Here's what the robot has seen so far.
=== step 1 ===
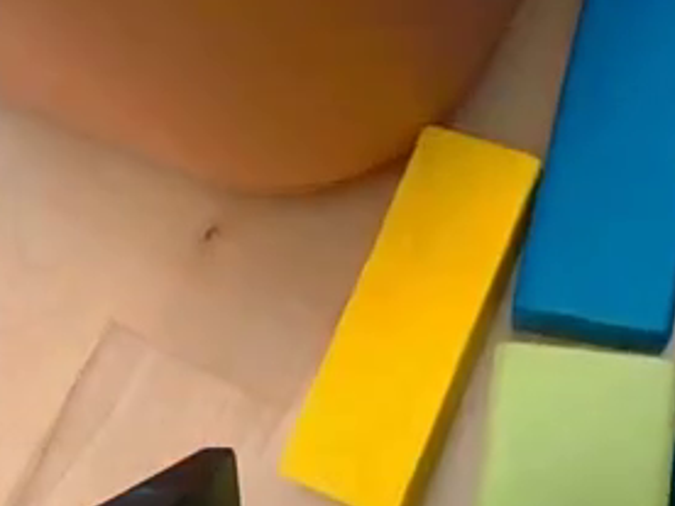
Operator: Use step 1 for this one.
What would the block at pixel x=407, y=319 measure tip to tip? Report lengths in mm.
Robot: 75mm
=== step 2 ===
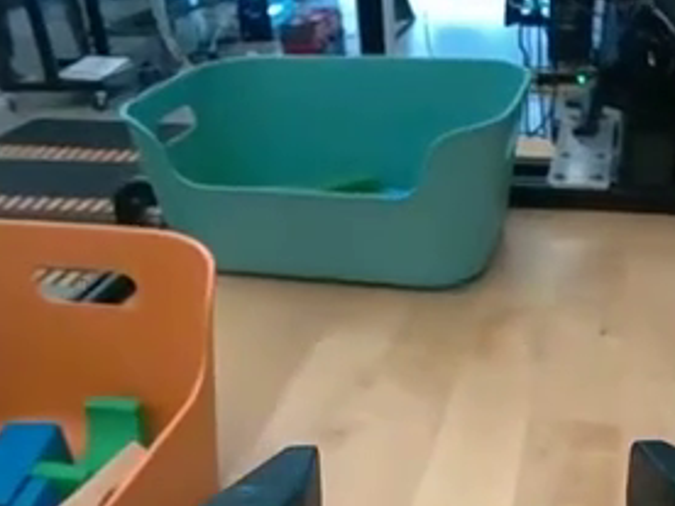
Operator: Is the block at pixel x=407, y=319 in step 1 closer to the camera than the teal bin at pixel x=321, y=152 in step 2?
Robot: yes
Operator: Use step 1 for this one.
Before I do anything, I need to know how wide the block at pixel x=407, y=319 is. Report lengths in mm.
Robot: 26mm
